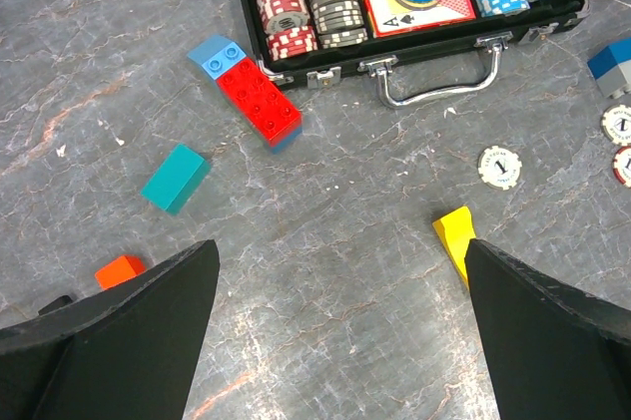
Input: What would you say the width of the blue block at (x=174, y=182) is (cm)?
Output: The width of the blue block at (x=174, y=182) is 3.1 cm.
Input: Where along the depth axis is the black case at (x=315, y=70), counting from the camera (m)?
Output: The camera is separated from the black case at (x=315, y=70) by 0.348 m.
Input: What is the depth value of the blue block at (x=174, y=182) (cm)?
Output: Relative to the camera, the blue block at (x=174, y=182) sits at a depth of 33.3 cm.
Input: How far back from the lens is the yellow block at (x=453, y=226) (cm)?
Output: The estimated depth of the yellow block at (x=453, y=226) from the camera is 34.5 cm.
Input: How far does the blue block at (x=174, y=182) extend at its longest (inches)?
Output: Judging from the image, the blue block at (x=174, y=182) is about 2.0 in long.
